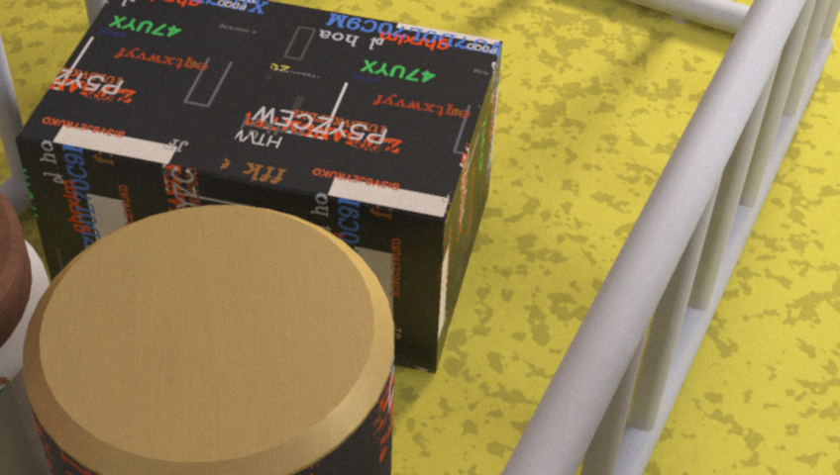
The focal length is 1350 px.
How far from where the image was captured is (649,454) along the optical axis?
37.1 centimetres

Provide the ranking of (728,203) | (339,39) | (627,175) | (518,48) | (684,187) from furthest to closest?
1. (518,48)
2. (627,175)
3. (339,39)
4. (728,203)
5. (684,187)

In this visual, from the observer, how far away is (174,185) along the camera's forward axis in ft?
1.200

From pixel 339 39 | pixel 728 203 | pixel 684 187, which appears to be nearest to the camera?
pixel 684 187

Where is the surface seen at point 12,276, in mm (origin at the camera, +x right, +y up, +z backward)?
(-85, -8, -281)

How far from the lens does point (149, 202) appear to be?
0.373 meters

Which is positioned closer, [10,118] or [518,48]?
[10,118]

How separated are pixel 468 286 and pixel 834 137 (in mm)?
151

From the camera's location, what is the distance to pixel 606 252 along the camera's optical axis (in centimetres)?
43.5

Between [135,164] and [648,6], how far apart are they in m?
0.237

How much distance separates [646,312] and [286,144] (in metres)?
0.146

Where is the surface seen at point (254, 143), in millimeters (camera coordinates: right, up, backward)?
(-45, 26, -368)

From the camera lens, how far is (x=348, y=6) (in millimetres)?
520

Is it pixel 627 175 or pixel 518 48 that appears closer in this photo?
pixel 627 175

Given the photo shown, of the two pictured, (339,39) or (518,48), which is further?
(518,48)

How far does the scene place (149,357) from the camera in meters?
0.262

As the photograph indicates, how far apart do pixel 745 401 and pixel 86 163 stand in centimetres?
20.1

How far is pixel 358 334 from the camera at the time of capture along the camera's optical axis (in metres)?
0.267

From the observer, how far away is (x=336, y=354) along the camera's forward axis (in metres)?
0.264

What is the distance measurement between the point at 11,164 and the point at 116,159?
0.258 feet

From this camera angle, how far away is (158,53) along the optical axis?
393 mm

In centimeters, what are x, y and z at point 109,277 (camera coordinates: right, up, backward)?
(-6.4, -0.8, -27.6)

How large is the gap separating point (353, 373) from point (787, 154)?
25.7cm
